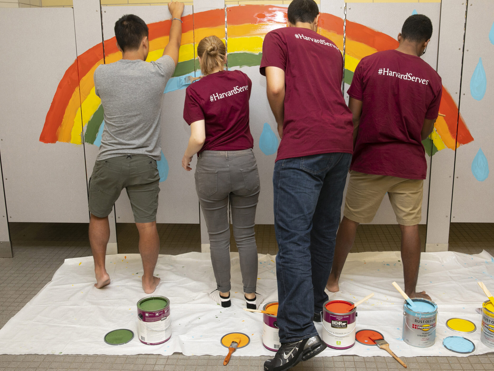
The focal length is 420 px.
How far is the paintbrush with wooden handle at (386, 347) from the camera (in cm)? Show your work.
Opposite edges: (374, 340), (406, 365)
Physical span ≈ 16.4 cm
Span in pixels = √((406 - 374)² + (365 - 340)²) = 41 px
Depth = focal length · physical span / span in pixels = 420 · 16.4 / 41 = 168.0 cm
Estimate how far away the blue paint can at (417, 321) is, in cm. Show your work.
Opposite edges: (419, 298), (419, 347)
Physical span ≈ 19.7 cm
Span in pixels = 347 - 298 = 49 px
Depth = focal length · physical span / span in pixels = 420 · 19.7 / 49 = 168.9 cm
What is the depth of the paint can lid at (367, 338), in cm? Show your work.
Opposite edges: (355, 336), (383, 338)
Physical span ≈ 12.0 cm
Span in pixels = √((383 - 355)² + (338 - 336)²) = 28 px
Depth = focal length · physical span / span in pixels = 420 · 12.0 / 28 = 180.0 cm
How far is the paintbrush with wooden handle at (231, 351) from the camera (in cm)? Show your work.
Opposite edges: (239, 338), (223, 365)
Physical span ≈ 12.7 cm
Span in pixels = √((239 - 223)² + (365 - 338)²) = 31 px
Depth = focal length · physical span / span in pixels = 420 · 12.7 / 31 = 172.1 cm
